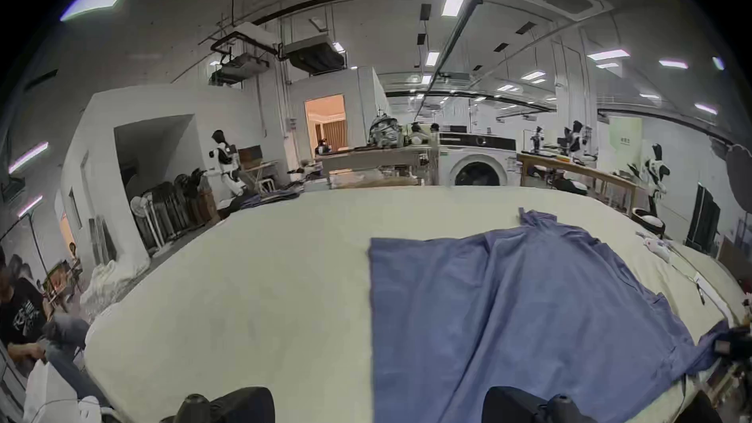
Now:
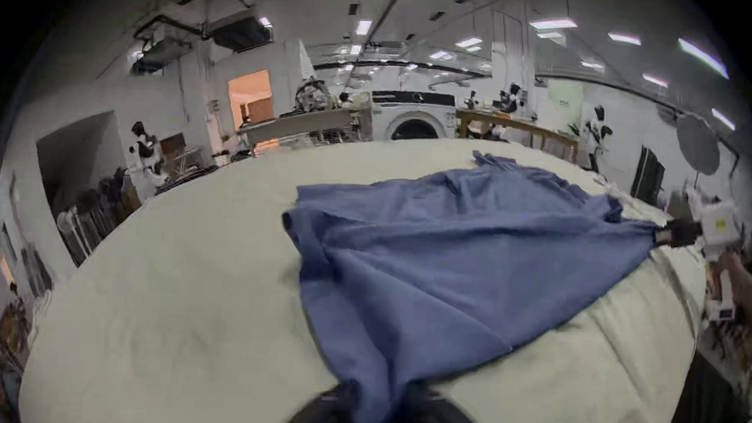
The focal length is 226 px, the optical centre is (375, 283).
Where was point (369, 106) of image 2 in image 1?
[437, 147]
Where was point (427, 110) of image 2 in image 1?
[489, 153]
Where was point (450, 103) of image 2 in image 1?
[511, 147]
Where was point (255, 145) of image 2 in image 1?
[330, 173]
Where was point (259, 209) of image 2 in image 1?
[342, 250]
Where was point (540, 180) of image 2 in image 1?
[573, 239]
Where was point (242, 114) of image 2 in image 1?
[318, 135]
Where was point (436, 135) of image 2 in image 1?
[497, 178]
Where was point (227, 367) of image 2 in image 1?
[321, 349]
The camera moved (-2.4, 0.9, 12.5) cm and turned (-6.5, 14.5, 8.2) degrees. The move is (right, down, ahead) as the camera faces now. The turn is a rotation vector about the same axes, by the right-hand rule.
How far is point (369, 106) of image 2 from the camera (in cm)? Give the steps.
In image 1: (437, 147)
Lens distortion: too large to triangulate
Depth by eye ≈ 114.7 cm
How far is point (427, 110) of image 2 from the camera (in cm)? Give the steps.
In image 1: (489, 153)
Lens distortion: too large to triangulate
Depth by eye ≈ 117.1 cm
